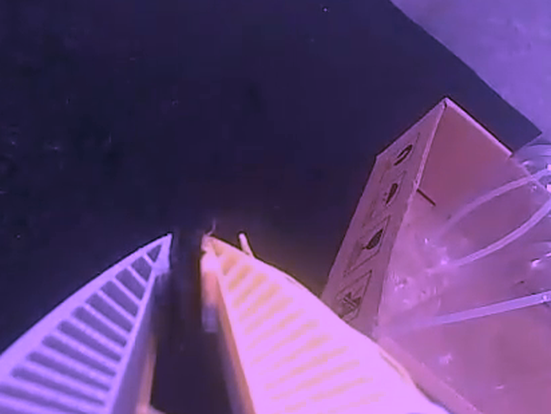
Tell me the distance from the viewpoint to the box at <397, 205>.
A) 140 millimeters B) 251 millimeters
B) 251 millimeters
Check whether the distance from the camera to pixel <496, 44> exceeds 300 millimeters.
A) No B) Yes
B) Yes
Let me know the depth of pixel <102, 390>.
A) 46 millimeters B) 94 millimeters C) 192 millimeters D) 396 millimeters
B) 94 millimeters
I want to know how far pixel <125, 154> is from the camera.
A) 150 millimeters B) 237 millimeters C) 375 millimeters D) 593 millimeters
B) 237 millimeters
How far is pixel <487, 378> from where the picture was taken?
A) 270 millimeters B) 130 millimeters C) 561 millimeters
A) 270 millimeters
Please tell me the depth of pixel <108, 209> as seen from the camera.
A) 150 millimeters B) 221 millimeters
B) 221 millimeters
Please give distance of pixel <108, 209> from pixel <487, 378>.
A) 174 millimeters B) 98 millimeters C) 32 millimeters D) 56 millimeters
A) 174 millimeters
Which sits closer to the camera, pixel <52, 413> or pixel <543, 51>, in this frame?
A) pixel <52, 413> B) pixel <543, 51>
A) pixel <52, 413>
